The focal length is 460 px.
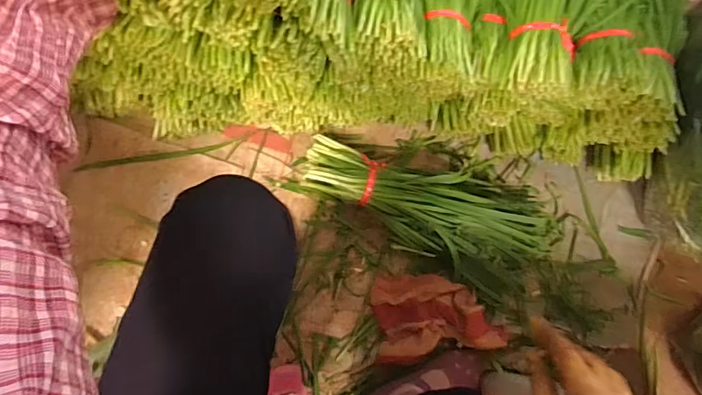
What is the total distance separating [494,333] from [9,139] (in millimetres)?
769

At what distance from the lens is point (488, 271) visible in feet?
2.74

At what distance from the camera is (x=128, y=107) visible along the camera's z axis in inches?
29.29

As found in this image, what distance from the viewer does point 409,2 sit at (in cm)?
64.9

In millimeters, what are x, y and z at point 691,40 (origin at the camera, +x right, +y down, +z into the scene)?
(611, -283, 829)

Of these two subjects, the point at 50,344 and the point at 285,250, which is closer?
the point at 50,344

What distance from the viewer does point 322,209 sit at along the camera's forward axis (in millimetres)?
844

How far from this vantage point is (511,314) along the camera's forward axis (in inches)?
33.71

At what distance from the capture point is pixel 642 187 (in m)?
0.88

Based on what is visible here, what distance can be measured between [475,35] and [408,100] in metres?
0.14

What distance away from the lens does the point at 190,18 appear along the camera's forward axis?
1.893ft

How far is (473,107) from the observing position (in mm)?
792

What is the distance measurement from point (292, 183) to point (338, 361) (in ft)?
1.08

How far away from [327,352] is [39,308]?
2.185 feet

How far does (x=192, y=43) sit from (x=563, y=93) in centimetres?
53.6

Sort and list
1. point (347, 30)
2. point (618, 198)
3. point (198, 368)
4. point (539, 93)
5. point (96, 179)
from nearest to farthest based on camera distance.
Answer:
point (198, 368)
point (347, 30)
point (539, 93)
point (96, 179)
point (618, 198)

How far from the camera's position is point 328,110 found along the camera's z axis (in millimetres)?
760

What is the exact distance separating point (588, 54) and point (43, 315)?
80.0 centimetres

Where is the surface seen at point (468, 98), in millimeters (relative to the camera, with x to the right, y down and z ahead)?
(199, -169, 784)

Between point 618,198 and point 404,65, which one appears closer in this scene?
point 404,65

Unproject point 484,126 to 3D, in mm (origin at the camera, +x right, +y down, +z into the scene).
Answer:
(246, -131, 847)

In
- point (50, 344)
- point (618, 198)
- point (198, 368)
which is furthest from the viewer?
point (618, 198)
